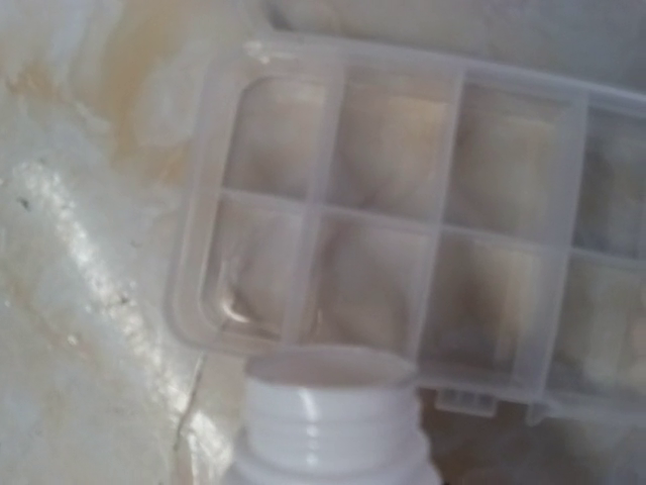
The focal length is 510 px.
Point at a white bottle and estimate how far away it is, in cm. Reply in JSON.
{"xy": [333, 411], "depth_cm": 6.1}
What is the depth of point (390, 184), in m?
0.116
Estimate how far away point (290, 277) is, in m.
0.117
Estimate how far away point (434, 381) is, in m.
0.111
